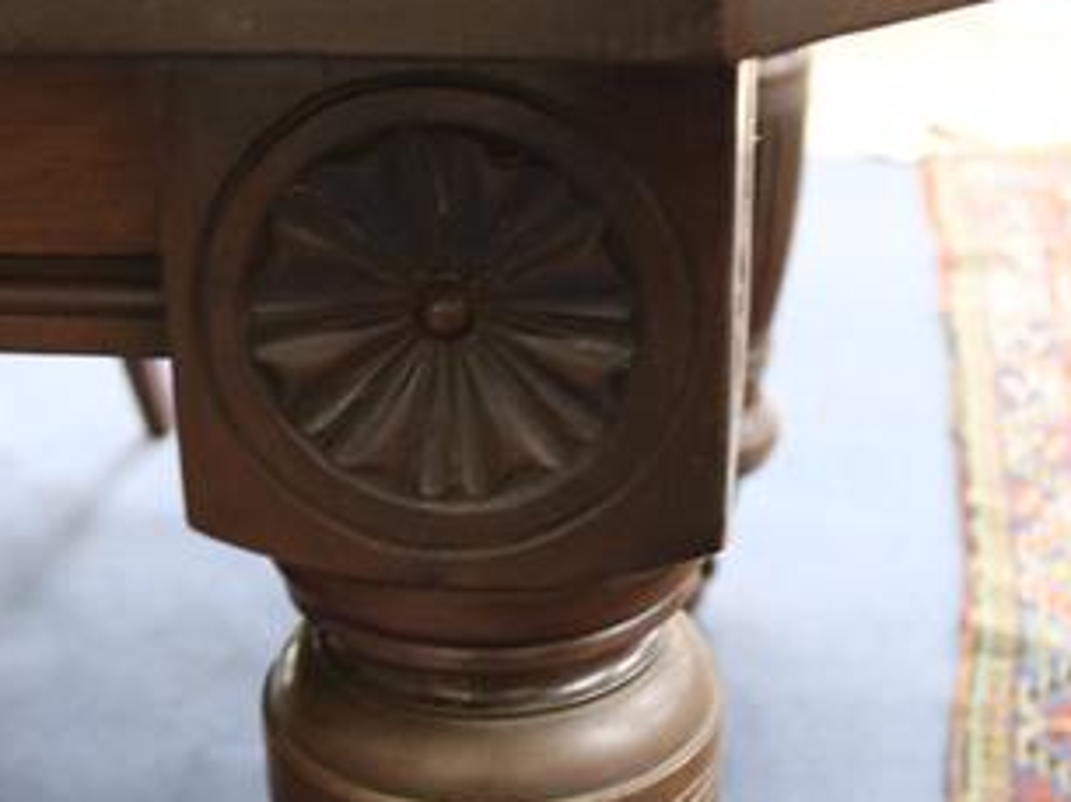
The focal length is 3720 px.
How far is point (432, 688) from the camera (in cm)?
133.1
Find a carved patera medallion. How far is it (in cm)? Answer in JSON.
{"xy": [442, 316], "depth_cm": 122.5}
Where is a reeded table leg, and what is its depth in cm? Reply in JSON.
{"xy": [481, 772], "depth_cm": 132.8}
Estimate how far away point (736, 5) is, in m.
1.146
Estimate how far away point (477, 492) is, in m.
1.251
